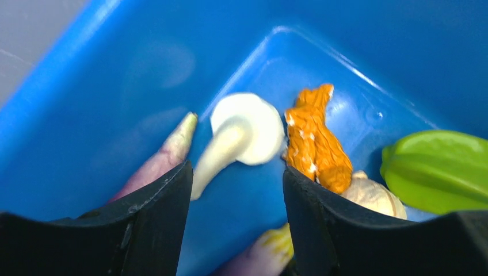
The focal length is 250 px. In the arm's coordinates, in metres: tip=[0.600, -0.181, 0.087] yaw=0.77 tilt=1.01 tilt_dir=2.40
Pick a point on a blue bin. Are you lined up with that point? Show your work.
Blue bin: at (149, 57)
Going straight down, the gripper lands at: (244, 172)
Offset right in the image ≈ -0.046 m
Offset up in the image ≈ 0.063 m
Image right, in the arm's axes = (cos(yaw), sin(yaw)) = (cos(0.77), sin(0.77)) = (0.718, 0.696)
Image up, in the arm's axes = (-sin(yaw), cos(yaw)) = (-0.696, 0.718)
Move = offset right × image right + offset up × image up = -0.046 × (0.718, 0.696) + 0.063 × (-0.696, 0.718) = (-0.077, 0.013) m
New position = tip + move = (0.600, -0.181) + (-0.077, 0.013) = (0.523, -0.168) m
Length of the move = √((-0.077)² + 0.013²) = 0.078 m
Lined up (within 0.02 m)? 0.078 ≥ 0.02, so no
